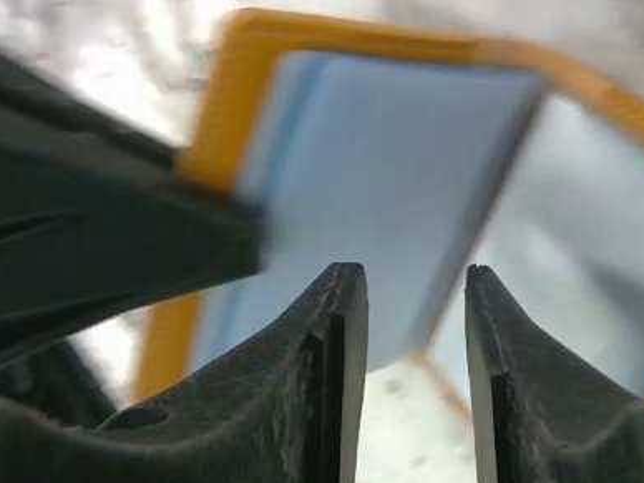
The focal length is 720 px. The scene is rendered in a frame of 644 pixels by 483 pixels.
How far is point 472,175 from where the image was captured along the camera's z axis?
17.8 centimetres

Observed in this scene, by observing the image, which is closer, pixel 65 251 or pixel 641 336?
pixel 65 251

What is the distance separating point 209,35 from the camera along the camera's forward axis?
0.279 m

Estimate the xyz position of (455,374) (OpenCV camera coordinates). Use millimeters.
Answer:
(41, 40, 219)

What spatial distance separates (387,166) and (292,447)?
88mm

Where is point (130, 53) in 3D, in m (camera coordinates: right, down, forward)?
(-0.082, -0.082, 0.324)

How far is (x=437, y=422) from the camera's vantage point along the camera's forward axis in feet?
0.753

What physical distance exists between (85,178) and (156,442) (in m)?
0.075

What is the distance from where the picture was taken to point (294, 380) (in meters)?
0.090

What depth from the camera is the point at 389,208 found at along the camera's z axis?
0.556 feet

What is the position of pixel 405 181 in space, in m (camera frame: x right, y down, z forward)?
(0.020, -0.014, 0.166)

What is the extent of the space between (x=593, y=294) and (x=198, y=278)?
3.71 inches

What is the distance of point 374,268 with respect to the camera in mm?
181

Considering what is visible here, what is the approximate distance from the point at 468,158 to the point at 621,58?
44mm

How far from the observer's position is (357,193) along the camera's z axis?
0.528 ft

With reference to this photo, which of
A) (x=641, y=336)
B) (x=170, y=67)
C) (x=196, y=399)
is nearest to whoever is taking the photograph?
(x=196, y=399)

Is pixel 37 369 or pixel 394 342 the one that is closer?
pixel 394 342

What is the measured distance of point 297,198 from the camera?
153 mm

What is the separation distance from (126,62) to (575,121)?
0.220 metres

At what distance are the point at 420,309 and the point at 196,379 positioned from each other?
0.120 meters

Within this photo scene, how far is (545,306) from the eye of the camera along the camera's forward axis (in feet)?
0.603

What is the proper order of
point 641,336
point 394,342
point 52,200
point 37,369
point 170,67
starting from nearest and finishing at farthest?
point 52,200 < point 641,336 < point 394,342 < point 170,67 < point 37,369

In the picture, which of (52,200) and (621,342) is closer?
(52,200)
